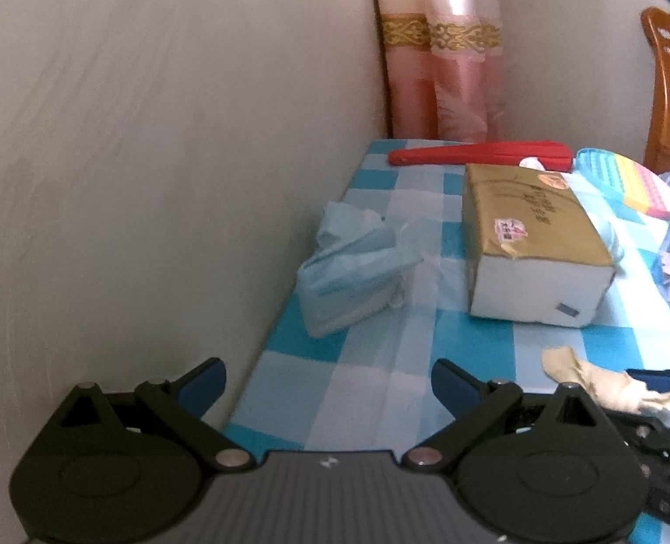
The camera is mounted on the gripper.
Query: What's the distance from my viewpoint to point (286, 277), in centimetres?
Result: Roughly 24.9 cm.
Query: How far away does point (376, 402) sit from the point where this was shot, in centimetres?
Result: Roughly 17.4 cm.
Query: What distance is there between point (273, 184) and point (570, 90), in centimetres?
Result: Roughly 117.9 cm.
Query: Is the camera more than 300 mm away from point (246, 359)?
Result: Nope.
